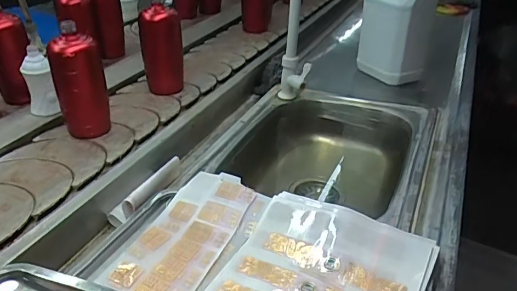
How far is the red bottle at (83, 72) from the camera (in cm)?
71.2
